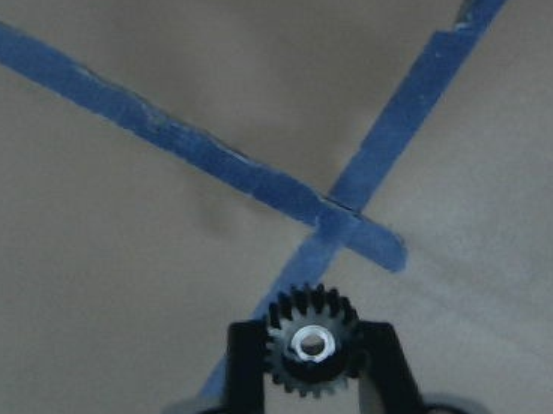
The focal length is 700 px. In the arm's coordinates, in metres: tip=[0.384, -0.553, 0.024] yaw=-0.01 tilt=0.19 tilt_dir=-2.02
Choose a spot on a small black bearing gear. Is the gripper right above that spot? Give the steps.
Small black bearing gear: pixel (310, 321)
Going straight down, the gripper lands at: (309, 366)
Offset right in the image ≈ 0.000 m
Offset up in the image ≈ 0.019 m
Image right, in the arm's axes = (cos(yaw), sin(yaw)) = (cos(-0.01), sin(-0.01)) = (1.000, -0.010)
Image up, in the arm's axes = (-sin(yaw), cos(yaw)) = (0.010, 1.000)
Move = offset right × image right + offset up × image up = 0.000 × (1.000, -0.010) + 0.019 × (0.010, 1.000) = (0.000, 0.019) m
New position = tip + move = (0.384, -0.553) + (0.000, 0.019) = (0.384, -0.534) m
Length of the move = √(0.000² + 0.019²) = 0.019 m
Lined up (within 0.02 m)? 0.019 < 0.02, so yes
